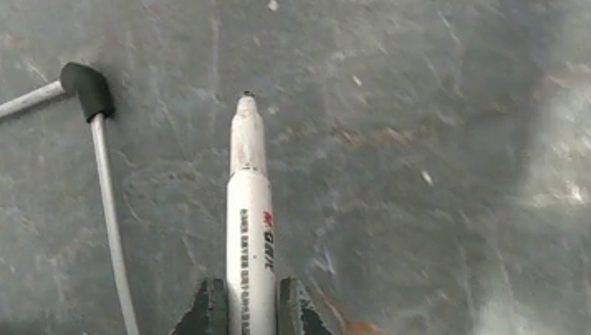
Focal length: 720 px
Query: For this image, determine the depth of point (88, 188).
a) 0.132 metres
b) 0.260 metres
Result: b
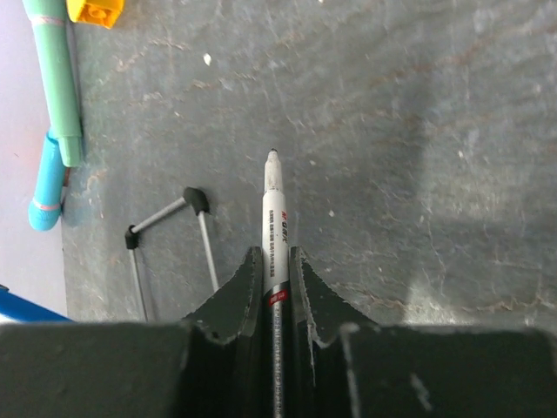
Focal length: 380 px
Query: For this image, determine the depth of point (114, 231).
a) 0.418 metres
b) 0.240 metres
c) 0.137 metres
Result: a
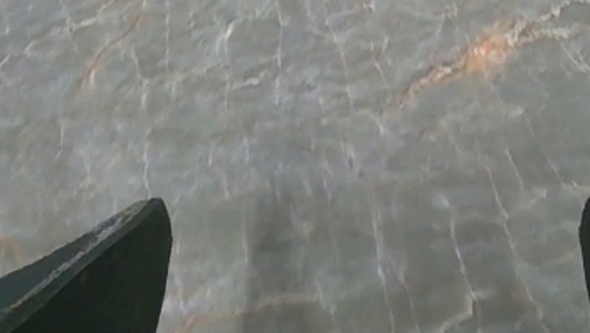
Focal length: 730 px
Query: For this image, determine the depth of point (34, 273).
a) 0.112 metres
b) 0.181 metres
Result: a
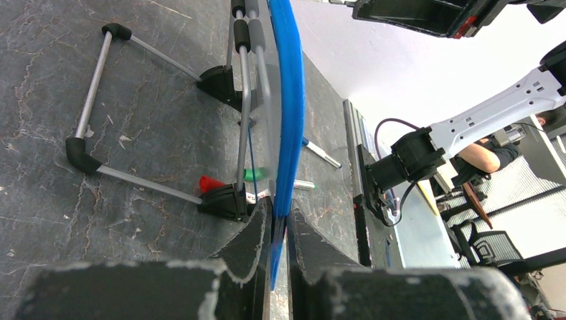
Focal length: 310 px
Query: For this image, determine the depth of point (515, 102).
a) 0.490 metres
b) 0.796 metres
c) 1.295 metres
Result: a
